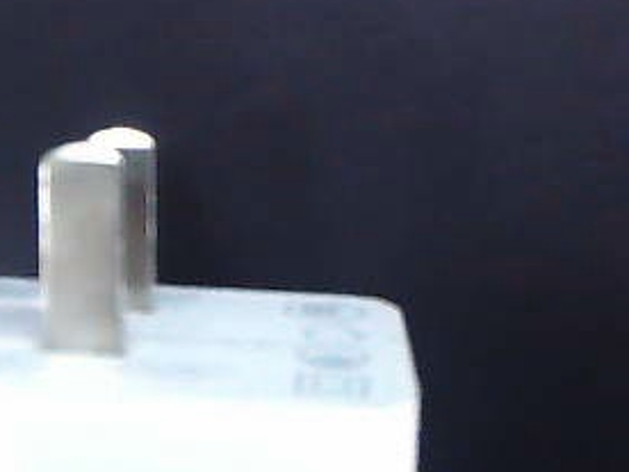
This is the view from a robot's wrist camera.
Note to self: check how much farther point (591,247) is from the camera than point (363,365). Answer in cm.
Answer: 2.9 cm.
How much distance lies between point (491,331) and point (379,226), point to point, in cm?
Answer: 1.6 cm.
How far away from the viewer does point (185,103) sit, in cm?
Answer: 11.3 cm.
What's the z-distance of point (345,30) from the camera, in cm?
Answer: 10.9 cm.
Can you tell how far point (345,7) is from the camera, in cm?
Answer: 10.9 cm.
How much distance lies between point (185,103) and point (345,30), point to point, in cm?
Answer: 1.9 cm.
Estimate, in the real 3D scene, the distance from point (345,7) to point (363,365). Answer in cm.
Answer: 4.3 cm.
